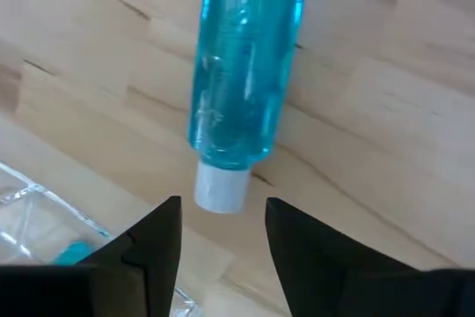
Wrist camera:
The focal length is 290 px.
(1) Image-space vertical direction needed to move the white cap located at (221,184) onto the translucent blue tube located at (248,26): up or down?
Solution: Up.
(2) Is the gripper's fingertip position short of the translucent blue tube located at (248,26) after moving 2.2 cm forward? Answer yes or no.
Solution: No.
